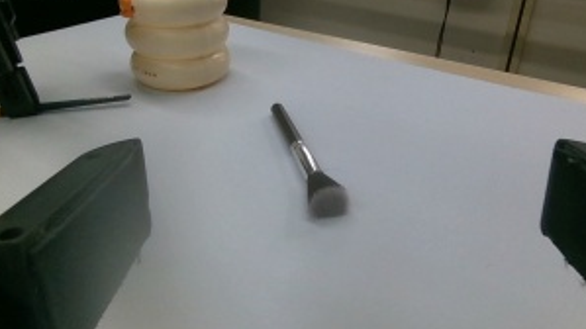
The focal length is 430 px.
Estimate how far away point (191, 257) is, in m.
0.235
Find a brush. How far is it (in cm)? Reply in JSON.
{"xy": [326, 190], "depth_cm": 26.0}
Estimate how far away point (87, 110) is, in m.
0.388
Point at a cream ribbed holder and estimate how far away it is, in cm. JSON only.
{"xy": [173, 4], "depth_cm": 38.2}
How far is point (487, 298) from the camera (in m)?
0.212
